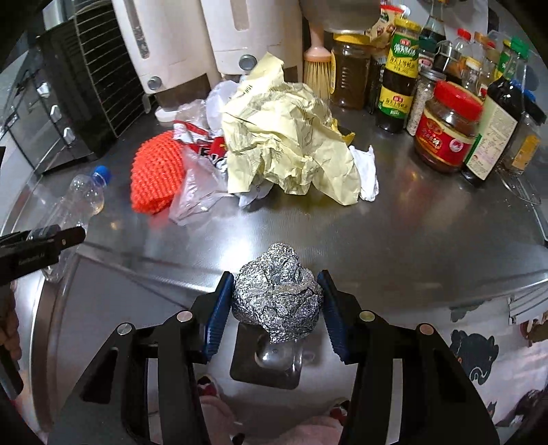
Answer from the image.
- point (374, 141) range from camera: 0.25 m
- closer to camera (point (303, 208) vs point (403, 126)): point (303, 208)
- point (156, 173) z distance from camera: 0.21 m
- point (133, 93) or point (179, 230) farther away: point (133, 93)
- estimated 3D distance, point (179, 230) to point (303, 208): 0.13 m
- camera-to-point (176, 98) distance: 0.32 m
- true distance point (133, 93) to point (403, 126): 0.58 m
